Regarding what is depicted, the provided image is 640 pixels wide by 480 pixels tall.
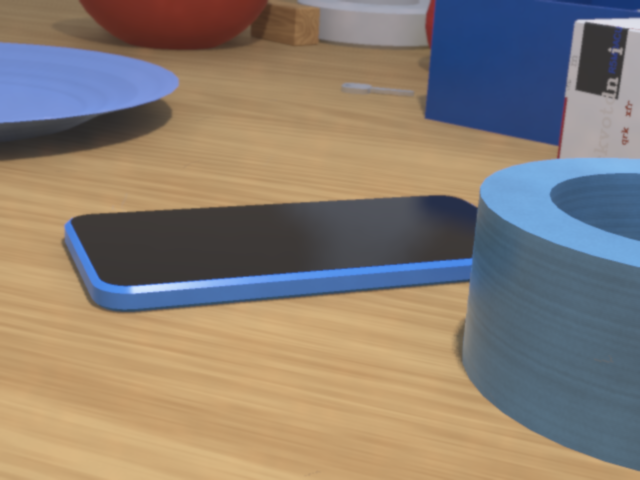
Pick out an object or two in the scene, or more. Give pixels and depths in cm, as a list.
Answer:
- phone [270,250]: 34.1 cm
- key [370,89]: 67.8 cm

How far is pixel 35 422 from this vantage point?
0.240m

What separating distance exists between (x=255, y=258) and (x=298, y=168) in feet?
0.500

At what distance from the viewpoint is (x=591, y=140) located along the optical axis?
434 mm

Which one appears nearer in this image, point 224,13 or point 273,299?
point 273,299

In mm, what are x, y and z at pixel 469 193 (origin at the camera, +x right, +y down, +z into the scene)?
(66, -21, 455)

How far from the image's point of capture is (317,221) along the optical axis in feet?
1.230

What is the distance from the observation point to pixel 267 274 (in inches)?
12.57

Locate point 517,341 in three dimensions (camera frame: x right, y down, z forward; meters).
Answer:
(0.048, 0.025, 0.250)

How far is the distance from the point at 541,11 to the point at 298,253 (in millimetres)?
273

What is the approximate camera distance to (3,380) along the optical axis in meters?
0.259

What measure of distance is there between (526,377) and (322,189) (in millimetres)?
212

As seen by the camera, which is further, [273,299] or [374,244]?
[374,244]

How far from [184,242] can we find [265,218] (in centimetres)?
4.1

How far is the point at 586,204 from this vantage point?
302 millimetres

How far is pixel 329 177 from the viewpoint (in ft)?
1.534

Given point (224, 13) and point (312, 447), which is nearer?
point (312, 447)

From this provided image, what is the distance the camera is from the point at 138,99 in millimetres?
534
